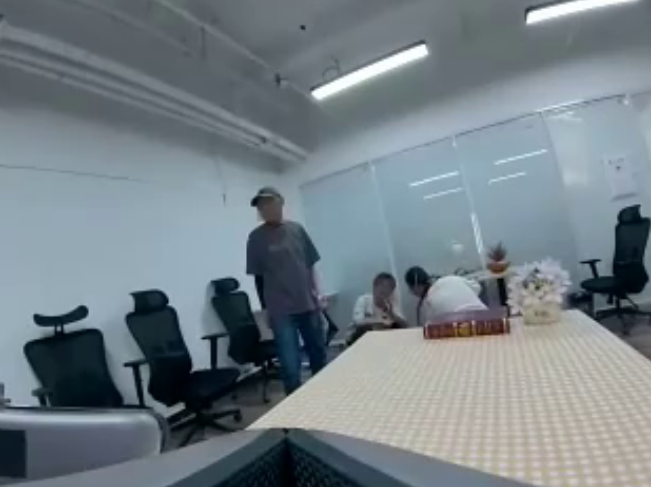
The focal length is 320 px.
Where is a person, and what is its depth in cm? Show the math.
Position in the image: (283, 275)
Opposite edges: (259, 296), (314, 279)
Size in the image = sqrt((314 - 259)^2 + (296 - 279)^2) = 58 px
True size: about 40.1 cm
Distance from the camera = focal length * true size / size in the image = 320 * 40.1 / 58 = 221.2 cm
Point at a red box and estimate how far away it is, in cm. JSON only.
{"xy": [468, 327], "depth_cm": 91.2}
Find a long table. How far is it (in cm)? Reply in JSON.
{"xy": [563, 395], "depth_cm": 43.3}
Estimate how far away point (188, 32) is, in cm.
262.4
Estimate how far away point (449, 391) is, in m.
0.596
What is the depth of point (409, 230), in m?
3.723
